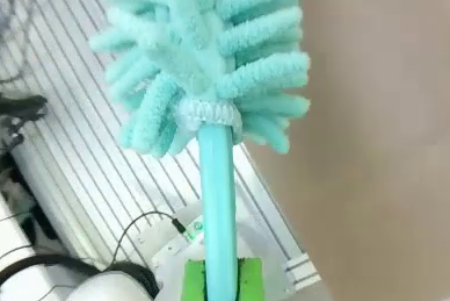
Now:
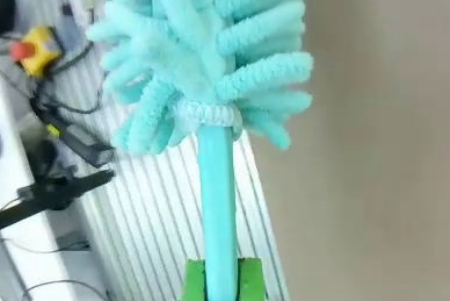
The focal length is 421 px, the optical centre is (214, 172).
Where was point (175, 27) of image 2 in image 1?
moved
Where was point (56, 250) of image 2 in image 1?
[10, 216]
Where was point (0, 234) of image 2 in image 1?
out of view
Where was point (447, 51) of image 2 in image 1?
out of view
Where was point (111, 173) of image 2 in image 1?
[47, 100]
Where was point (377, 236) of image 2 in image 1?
hidden
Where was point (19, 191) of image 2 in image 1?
out of view
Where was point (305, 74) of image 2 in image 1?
moved
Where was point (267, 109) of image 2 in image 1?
moved
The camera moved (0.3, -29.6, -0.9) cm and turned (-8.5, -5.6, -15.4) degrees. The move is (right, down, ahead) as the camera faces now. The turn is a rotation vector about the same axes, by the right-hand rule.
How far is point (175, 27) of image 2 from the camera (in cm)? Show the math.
Same point in image 1: it moved, so can't triangulate
Estimated depth ~ 10.7 cm
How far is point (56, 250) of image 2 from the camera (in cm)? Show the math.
Same point in image 1: (10, 216)
Lens distortion: too large to triangulate
Estimated depth ~ 83.1 cm
